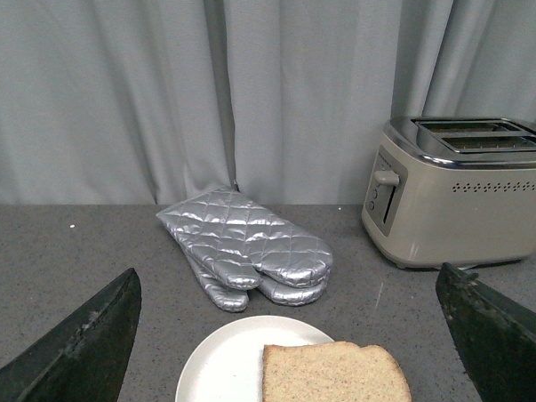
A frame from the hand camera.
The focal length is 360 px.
Fingertips to the toaster seen at (450, 197): how far?
Distance is 16.6 inches.

I need to line up with the bread seen at (341, 380). How far sideways?
It's 3.1 inches to the right.

How deep is the bread seen at (341, 380) relative to the fingertips, in the gripper's pointing direction?
Approximately 5.5 inches.

Homework: in the wrist camera image, how far above or below the gripper axis is the bread seen at (341, 380)?
Approximately 10.0 inches down.

